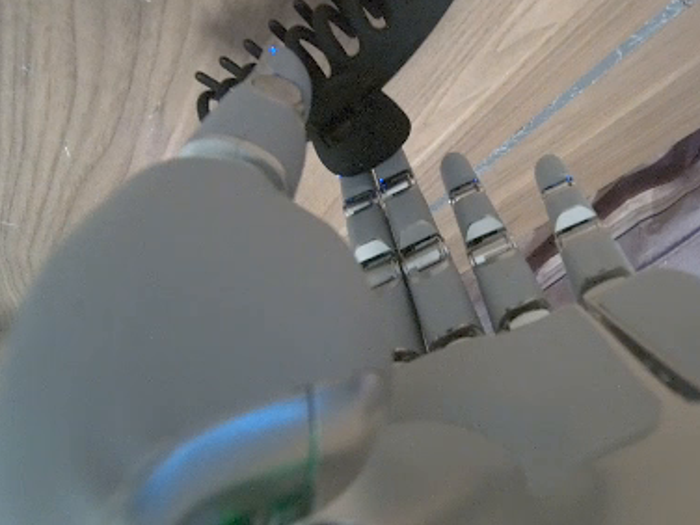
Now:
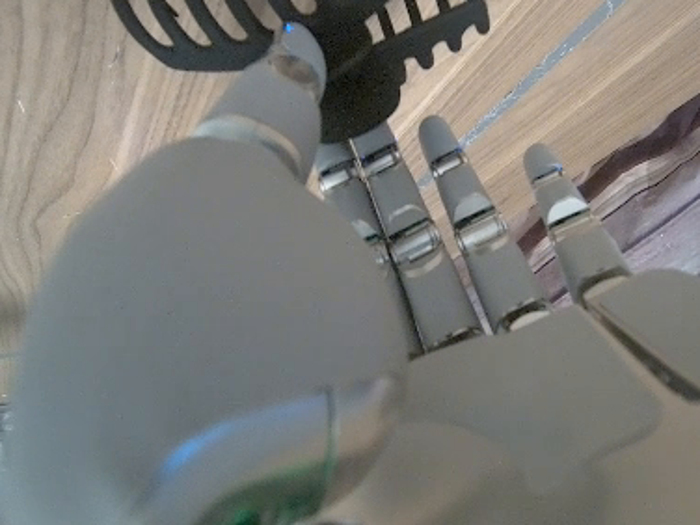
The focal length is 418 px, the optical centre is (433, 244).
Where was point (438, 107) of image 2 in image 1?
[452, 142]
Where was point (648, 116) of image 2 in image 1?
[654, 146]
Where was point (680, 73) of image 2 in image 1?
[686, 108]
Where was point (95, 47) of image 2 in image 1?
[139, 102]
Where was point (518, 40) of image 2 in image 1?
[530, 84]
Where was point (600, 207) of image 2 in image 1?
[605, 232]
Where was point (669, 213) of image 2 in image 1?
[673, 241]
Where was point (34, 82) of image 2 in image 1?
[81, 132]
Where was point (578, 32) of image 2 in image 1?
[587, 76]
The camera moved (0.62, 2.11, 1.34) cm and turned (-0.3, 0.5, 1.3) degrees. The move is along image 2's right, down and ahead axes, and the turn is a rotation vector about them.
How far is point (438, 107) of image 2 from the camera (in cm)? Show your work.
In image 1: (452, 142)
Lens distortion: small, but non-square pixels can throw off triangulation
Estimated depth ≈ 33.0 cm
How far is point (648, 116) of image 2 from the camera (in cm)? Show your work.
In image 1: (654, 146)
Lens distortion: small, but non-square pixels can throw off triangulation
Estimated depth ≈ 48.8 cm
